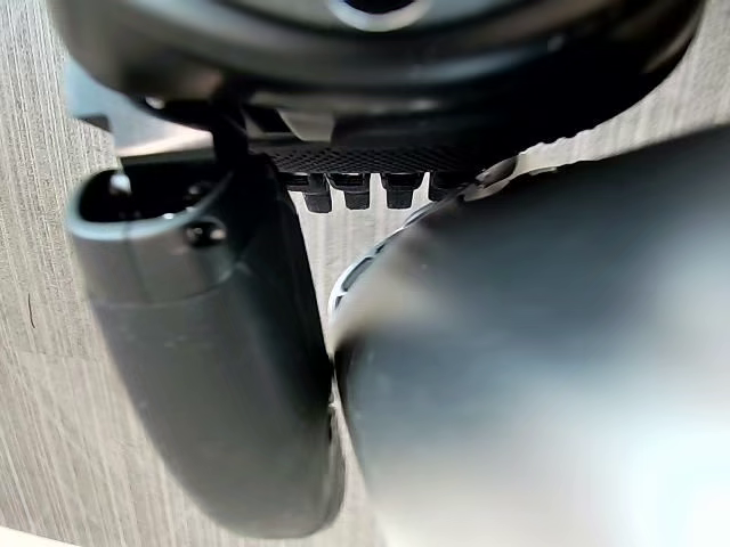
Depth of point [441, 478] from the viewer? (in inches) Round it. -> about 2 in
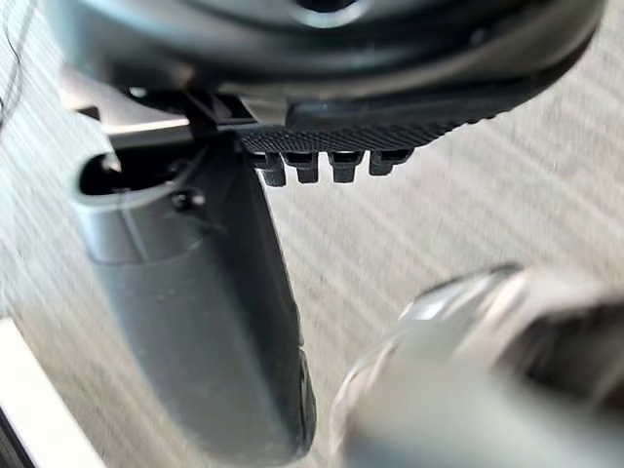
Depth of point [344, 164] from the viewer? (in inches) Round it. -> about 5 in
